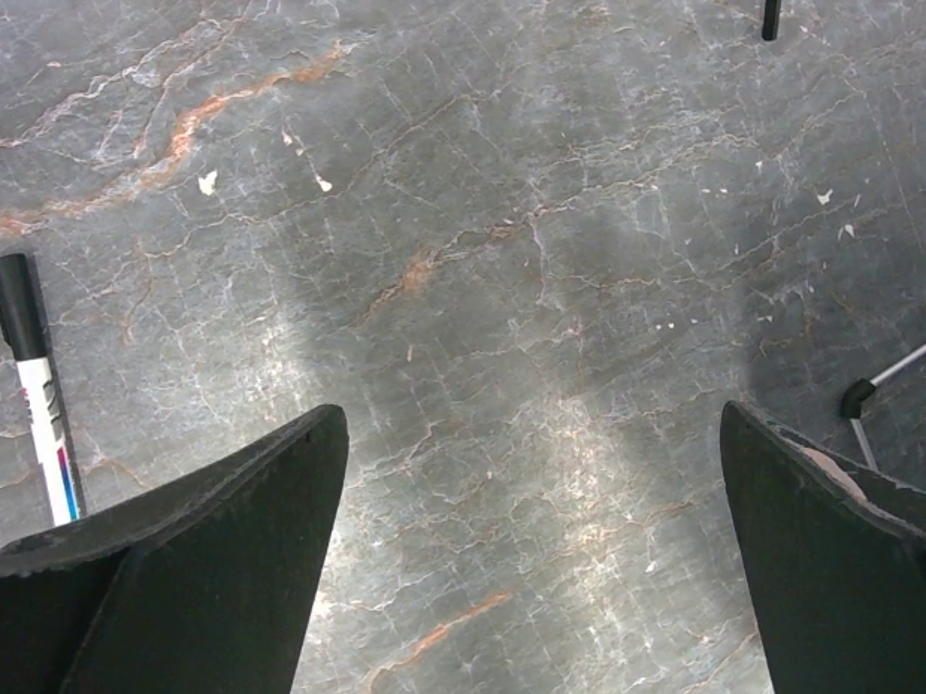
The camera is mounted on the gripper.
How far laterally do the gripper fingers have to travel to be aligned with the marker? Left by 20.4 cm.
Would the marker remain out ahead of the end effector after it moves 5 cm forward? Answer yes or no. Yes.
